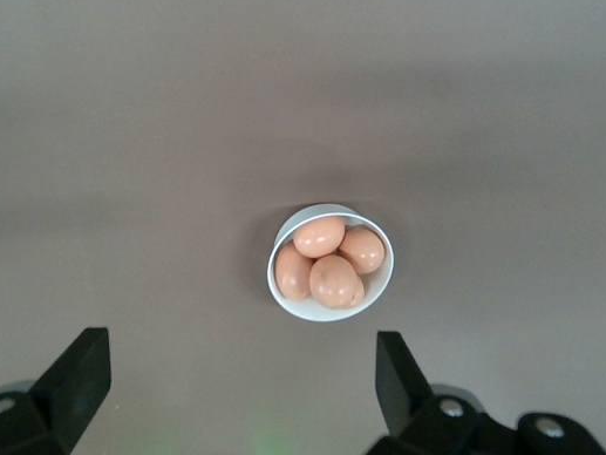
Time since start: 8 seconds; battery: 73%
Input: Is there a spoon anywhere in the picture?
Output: No, there isn't.
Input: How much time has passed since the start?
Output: 8 seconds have passed since the start.
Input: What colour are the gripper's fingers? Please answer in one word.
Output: Black
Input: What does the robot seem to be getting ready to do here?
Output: Pick up the container or its contents
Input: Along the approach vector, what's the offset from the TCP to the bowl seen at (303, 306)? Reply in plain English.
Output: Depth-wise, along the approach, the bowl seen at (303, 306) lies in front of the fingers by 0.254 m.
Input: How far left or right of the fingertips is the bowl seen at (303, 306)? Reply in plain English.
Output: Lining my fingers up with the bowl seen at (303, 306) takes a sideways move of 0.038 m to the right.
